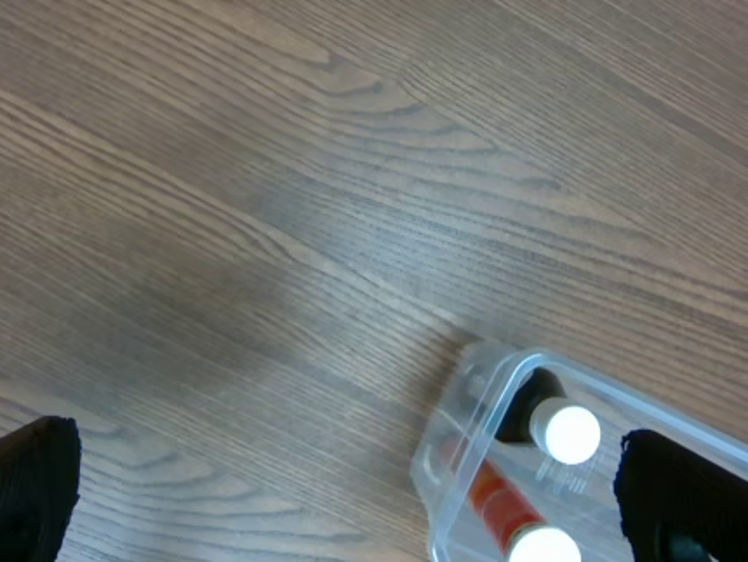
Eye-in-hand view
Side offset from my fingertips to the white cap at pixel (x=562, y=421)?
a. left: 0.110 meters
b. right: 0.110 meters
b
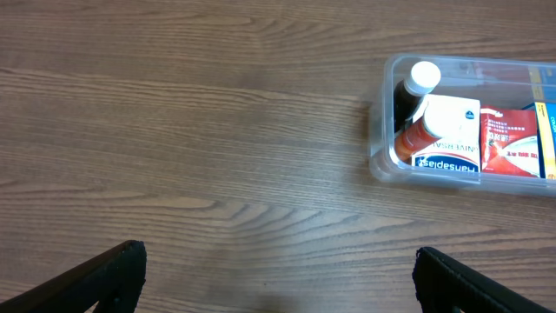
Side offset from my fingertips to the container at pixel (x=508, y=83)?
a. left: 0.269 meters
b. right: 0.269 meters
b
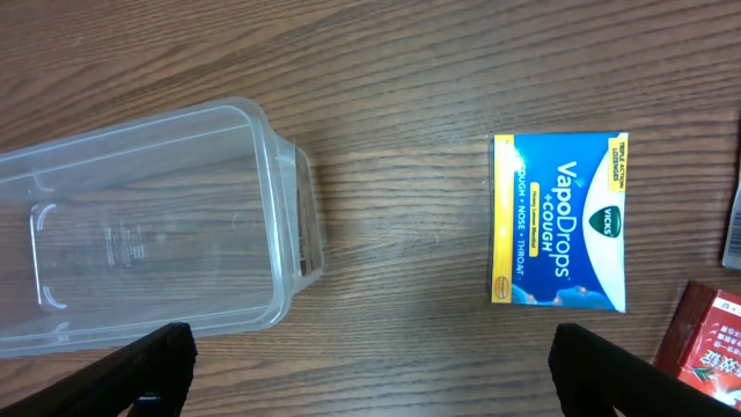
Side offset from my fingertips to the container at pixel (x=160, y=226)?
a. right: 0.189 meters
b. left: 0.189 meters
b
